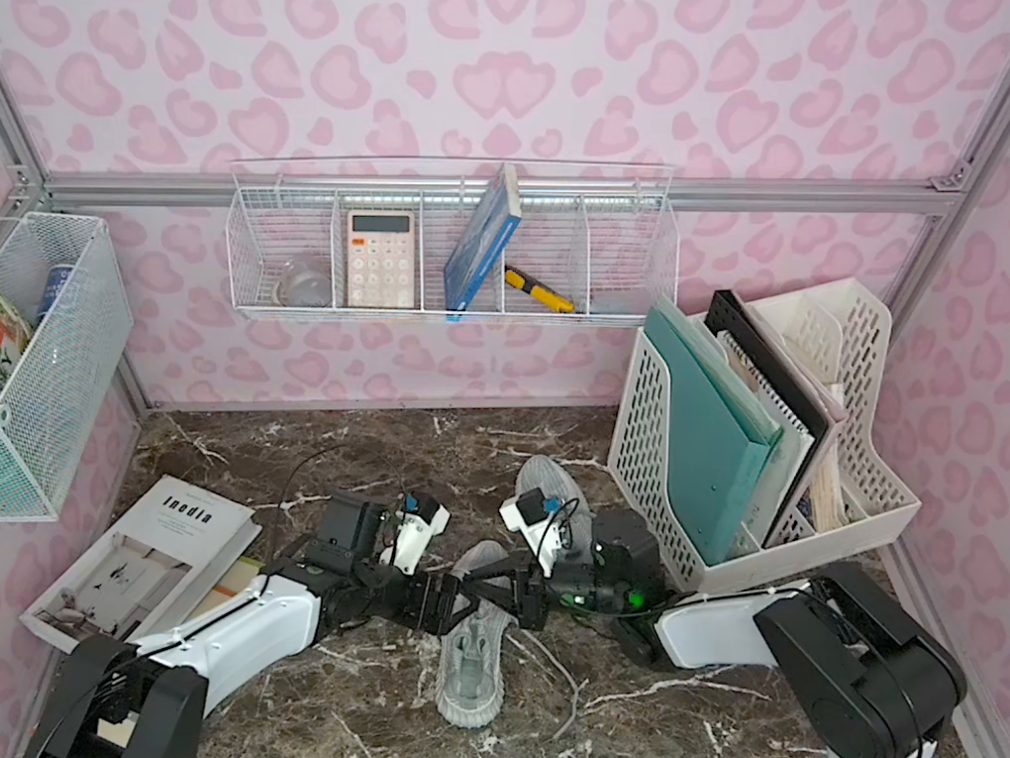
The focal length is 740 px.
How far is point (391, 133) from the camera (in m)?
0.93
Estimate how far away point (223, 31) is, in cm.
84.3
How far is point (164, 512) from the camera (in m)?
1.05
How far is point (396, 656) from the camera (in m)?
0.95
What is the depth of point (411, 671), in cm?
93.8
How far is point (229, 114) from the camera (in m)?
0.91
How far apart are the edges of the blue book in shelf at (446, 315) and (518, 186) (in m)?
0.19
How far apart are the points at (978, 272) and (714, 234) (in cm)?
33.9
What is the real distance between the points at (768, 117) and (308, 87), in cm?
56.7
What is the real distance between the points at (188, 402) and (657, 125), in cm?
85.3
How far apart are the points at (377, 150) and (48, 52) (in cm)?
38.8
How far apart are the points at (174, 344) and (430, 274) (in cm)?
44.1
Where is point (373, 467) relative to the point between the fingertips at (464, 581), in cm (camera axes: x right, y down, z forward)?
-13.9, -13.4, 28.1
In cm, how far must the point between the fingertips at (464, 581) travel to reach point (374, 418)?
43.0
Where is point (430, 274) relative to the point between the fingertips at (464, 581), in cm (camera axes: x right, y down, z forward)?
-4.7, -40.5, 16.5
